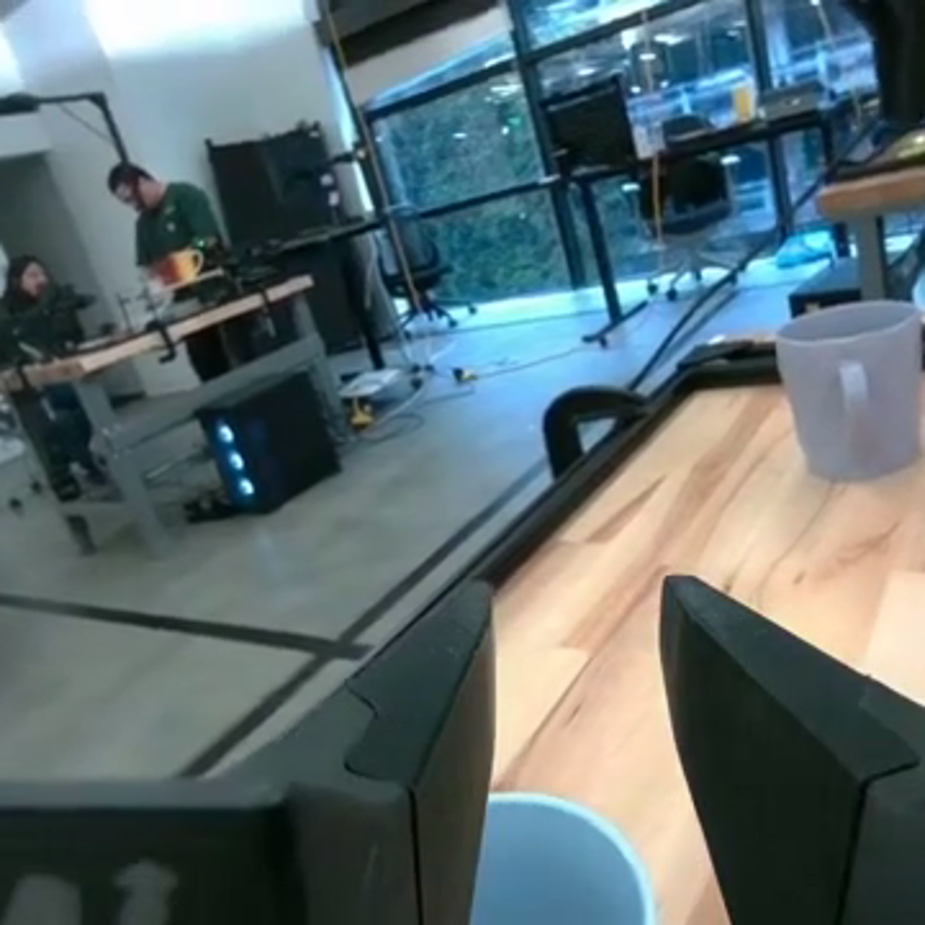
**The mug @ (x=851, y=348) width?
(A) 130 mm
(B) 83 mm**
(B)

